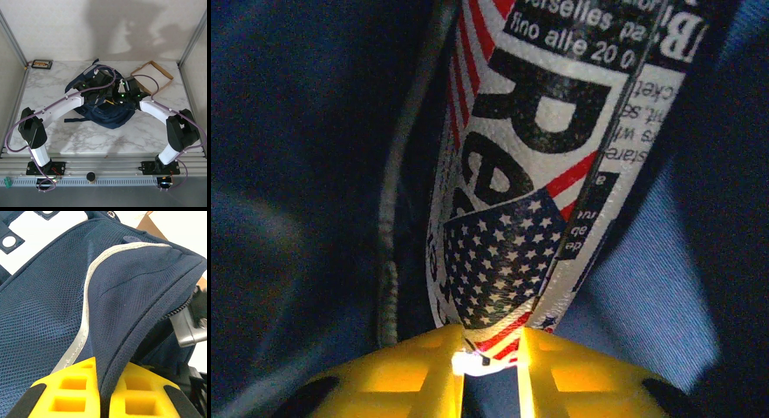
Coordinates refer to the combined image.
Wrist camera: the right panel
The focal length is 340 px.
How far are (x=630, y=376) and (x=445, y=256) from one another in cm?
5.5

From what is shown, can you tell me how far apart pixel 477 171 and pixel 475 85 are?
0.062ft

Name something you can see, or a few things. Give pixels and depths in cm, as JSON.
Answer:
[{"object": "flat packet", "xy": [507, 235], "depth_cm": 8.3}]

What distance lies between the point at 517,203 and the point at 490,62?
31 mm

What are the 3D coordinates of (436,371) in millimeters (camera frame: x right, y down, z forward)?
(-10, 31, 66)

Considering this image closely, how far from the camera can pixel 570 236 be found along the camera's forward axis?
83mm

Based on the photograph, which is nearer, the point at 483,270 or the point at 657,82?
the point at 657,82

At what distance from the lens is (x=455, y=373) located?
75mm

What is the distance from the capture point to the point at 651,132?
0.07 meters

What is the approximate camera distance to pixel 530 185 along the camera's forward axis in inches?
2.99

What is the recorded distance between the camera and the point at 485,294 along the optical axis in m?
0.09

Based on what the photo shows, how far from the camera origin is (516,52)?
65mm

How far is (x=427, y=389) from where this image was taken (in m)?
0.06

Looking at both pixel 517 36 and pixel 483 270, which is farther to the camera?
pixel 483 270

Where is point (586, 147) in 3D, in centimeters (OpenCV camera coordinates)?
(2.0, -1.3, 7.1)

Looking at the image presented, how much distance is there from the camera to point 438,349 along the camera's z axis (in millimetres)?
76

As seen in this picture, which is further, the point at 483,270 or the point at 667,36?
the point at 483,270
